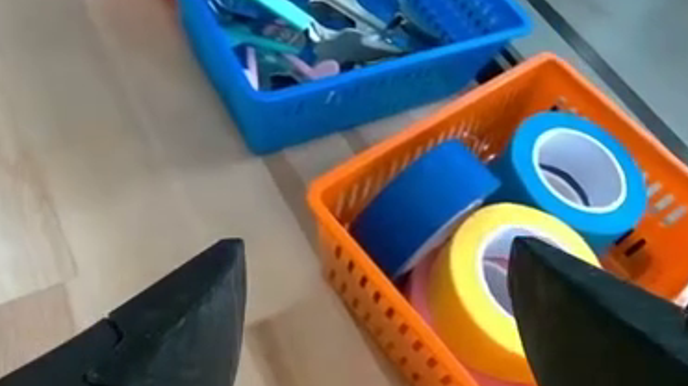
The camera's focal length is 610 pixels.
In image space, the end effector points at the blue basket at 440,0 after moving up.
The lateral move that lines the hand up with the blue basket at 440,0 is 5.0 centimeters to the right.
Along the tool axis, the blue basket at 440,0 sits beyond the tool tip by 25.0 centimeters.
